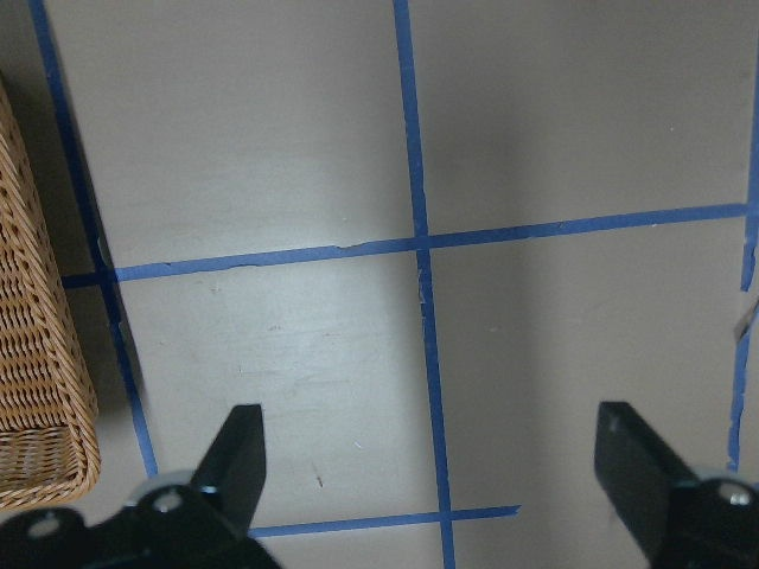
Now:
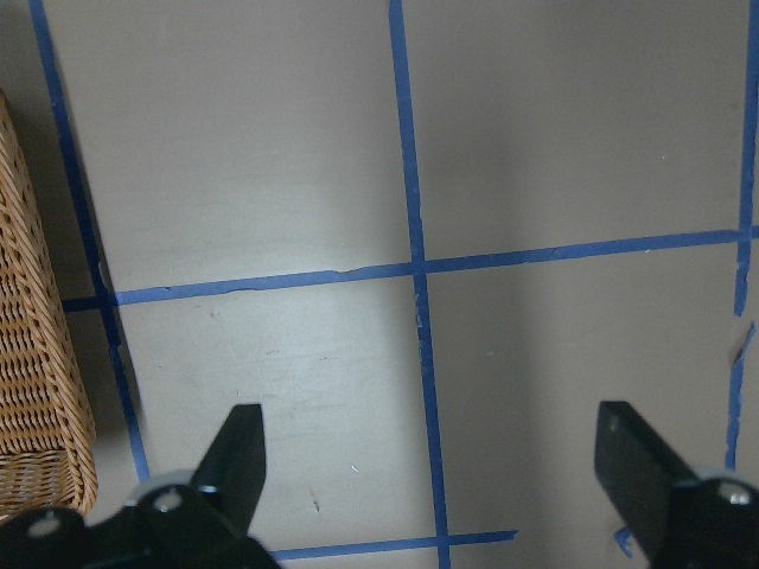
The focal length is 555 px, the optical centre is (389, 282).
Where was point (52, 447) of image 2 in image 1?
[55, 423]
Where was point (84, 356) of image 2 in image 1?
[85, 332]
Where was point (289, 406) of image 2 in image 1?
[292, 382]
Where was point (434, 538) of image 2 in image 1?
[437, 513]
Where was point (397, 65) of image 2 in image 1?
[400, 34]
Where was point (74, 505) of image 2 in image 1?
[77, 482]
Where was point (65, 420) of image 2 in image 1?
[67, 396]
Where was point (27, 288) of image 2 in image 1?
[26, 264]
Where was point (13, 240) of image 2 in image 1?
[11, 214]
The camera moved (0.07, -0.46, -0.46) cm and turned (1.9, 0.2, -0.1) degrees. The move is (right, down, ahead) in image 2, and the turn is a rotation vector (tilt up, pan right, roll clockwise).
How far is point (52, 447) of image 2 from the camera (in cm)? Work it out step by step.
Same point in image 1: (55, 423)
Lens distortion: small
With the camera's turn undone = (55, 423) rotated by (-1.9, -0.2, 0.1) degrees = (49, 442)
Parallax in y = 442 - 447 = -5 px, too small to triangulate
Depth ≈ 43.2 cm
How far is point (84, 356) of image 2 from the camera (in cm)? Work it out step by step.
Same point in image 1: (85, 332)
Lens distortion: small
With the camera's turn undone = (85, 332) rotated by (-1.9, -0.2, 0.1) degrees = (81, 350)
Parallax in y = 350 - 356 = -6 px, too small to triangulate
Depth ≈ 43.0 cm
